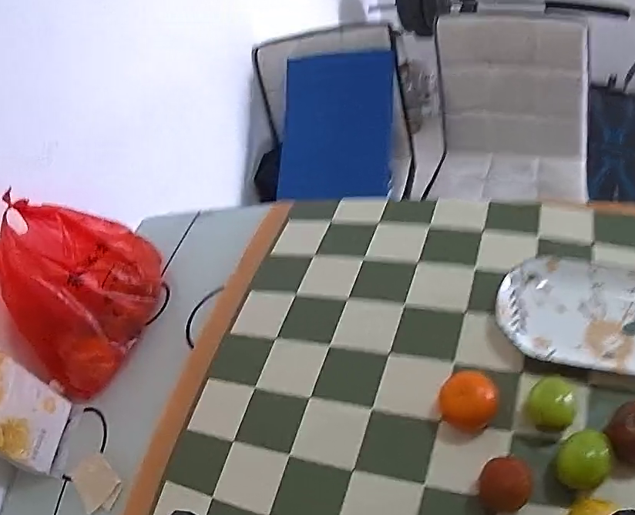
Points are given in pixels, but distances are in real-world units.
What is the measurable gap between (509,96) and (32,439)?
130.2 cm

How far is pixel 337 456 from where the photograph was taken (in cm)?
48.9

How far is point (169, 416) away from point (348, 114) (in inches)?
35.19

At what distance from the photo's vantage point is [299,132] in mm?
1267

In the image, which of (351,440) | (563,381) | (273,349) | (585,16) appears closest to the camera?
(563,381)

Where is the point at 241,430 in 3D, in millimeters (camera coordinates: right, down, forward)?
(-99, 208, 551)

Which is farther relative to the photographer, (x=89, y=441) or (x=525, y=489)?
(x=89, y=441)

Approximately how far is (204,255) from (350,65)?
0.690 metres

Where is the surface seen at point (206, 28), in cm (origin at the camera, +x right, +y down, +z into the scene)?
(-30.6, -61.2, 111.9)

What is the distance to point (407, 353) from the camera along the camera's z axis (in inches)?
21.81

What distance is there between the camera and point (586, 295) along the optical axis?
0.524 m

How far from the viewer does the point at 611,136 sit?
160.0 cm

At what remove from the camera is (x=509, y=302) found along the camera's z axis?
53.8 cm

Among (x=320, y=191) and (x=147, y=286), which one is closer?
(x=147, y=286)

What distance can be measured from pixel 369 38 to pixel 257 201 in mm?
570

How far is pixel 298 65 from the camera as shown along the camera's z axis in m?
1.252

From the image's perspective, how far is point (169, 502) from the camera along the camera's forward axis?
0.513 meters

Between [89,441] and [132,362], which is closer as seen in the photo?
[89,441]

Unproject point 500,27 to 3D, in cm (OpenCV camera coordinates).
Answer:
(42.6, -62.4, 106.0)

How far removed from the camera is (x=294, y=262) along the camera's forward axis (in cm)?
73.0

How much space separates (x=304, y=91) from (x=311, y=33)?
189mm

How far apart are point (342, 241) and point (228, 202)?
0.639 m

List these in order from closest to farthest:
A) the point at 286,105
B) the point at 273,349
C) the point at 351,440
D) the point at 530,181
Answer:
the point at 351,440 < the point at 273,349 < the point at 530,181 < the point at 286,105
